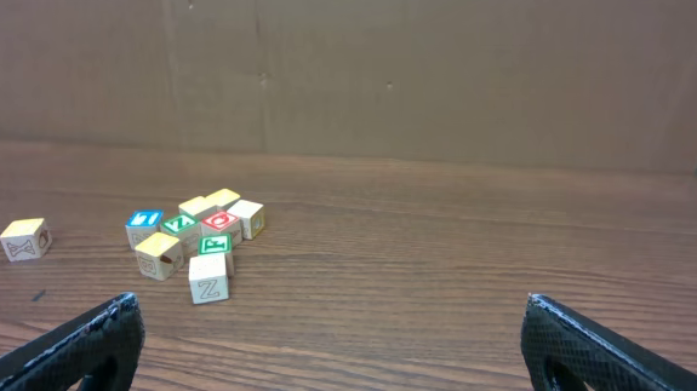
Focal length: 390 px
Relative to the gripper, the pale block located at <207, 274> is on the left.
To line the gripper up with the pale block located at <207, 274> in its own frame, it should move 0.106 m left and 0.148 m down.
